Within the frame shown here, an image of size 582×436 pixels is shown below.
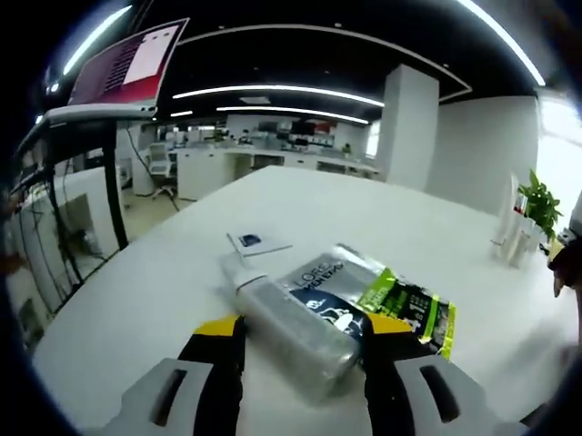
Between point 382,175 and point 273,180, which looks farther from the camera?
point 382,175

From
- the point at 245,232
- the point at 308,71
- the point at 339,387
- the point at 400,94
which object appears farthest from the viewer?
the point at 308,71

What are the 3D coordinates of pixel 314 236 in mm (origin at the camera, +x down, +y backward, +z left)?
(9, -250, -18)

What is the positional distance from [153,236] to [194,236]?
0.192 ft

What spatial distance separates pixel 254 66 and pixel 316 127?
2.410m

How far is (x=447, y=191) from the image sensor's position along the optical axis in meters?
2.697

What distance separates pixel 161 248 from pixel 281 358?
0.172m

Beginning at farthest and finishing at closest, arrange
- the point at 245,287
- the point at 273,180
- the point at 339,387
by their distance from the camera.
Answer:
1. the point at 273,180
2. the point at 245,287
3. the point at 339,387

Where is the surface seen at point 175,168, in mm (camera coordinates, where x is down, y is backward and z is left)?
(-972, -2491, 1966)

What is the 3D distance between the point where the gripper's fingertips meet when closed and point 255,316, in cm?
3.3

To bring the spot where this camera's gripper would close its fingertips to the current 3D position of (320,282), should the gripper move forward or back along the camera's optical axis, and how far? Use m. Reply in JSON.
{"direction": "forward", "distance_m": 0.037}

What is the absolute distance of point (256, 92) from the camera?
4225 mm

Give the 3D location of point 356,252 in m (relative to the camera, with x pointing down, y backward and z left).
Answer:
(0.027, -0.216, -0.066)

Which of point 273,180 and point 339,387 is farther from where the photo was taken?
point 273,180

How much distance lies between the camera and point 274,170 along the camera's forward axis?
2.615 ft

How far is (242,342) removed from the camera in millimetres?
89

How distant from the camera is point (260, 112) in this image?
4.692 m

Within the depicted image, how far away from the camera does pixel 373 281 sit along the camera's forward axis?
170 millimetres

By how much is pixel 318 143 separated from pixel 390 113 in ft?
8.974

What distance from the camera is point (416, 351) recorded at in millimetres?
58

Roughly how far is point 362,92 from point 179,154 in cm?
404.4

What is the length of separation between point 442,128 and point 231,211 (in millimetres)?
4343

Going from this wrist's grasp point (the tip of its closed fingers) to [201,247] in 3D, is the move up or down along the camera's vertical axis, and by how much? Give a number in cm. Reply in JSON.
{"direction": "up", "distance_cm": 3.1}

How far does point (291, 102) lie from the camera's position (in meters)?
4.515

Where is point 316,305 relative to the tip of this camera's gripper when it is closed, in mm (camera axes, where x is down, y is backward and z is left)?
(7, -12, -15)

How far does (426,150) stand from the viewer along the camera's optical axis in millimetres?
2258

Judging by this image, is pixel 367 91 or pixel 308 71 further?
pixel 367 91
